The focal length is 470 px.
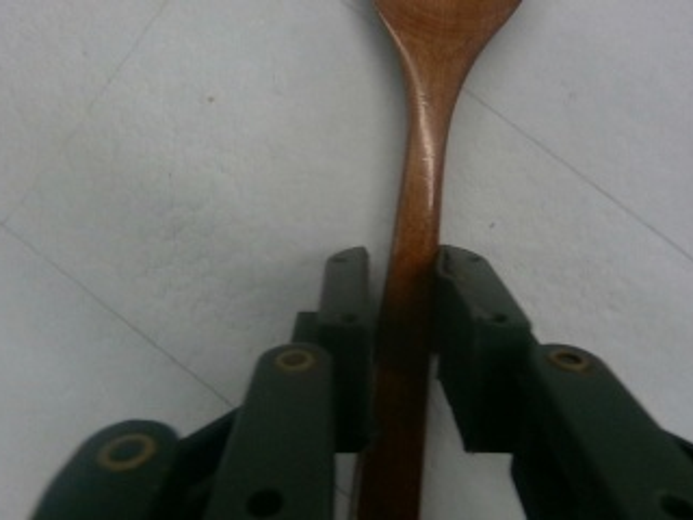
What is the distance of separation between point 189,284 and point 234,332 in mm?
16

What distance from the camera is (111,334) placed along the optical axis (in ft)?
0.38

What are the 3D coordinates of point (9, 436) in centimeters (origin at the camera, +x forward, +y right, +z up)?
(11.6, -8.2, -4.3)

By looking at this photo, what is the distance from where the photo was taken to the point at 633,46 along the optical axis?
0.11 metres

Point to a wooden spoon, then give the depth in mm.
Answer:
(421,185), 91 mm

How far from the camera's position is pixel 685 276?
107mm

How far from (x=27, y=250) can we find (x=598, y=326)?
0.453ft

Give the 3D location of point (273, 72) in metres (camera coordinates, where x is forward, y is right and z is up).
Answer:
(0.112, -0.017, 0.044)

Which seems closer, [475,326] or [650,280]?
[475,326]

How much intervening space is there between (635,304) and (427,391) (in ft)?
0.18

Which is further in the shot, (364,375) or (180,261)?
(180,261)

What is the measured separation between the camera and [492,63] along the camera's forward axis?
0.356 feet

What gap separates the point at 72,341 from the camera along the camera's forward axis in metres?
0.12

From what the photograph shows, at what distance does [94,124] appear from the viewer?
11.4 cm

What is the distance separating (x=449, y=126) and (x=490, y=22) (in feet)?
0.07

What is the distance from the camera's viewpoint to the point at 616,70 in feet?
0.35

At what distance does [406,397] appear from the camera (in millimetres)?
91
